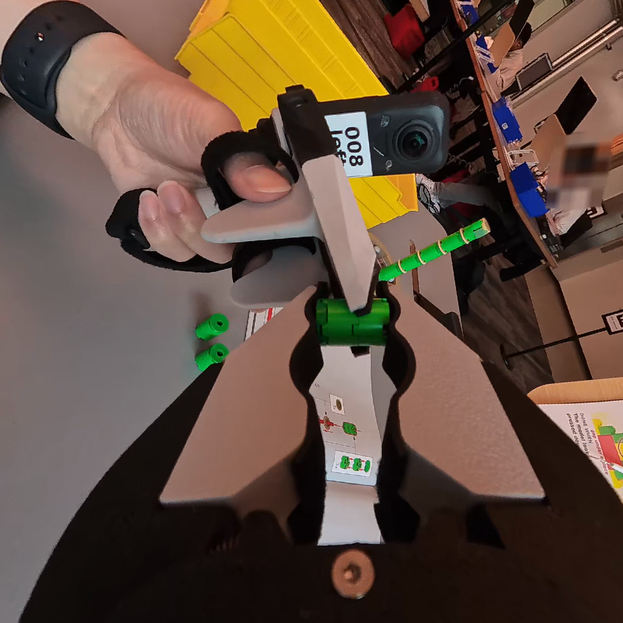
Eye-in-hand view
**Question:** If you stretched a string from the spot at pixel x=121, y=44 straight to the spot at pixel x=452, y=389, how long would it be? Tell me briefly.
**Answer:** Looks like 0.232 meters.

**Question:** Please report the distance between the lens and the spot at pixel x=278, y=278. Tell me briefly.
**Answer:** 0.172 meters, roughly.

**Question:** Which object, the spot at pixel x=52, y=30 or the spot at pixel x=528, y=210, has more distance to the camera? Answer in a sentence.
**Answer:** The spot at pixel x=528, y=210 is further.

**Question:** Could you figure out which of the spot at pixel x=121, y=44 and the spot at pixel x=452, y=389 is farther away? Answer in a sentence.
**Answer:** The spot at pixel x=121, y=44 is further away.

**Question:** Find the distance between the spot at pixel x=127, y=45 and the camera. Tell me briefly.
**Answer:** Maybe 0.205 meters.

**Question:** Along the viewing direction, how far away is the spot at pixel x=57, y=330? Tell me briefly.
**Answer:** Looks like 0.245 meters.

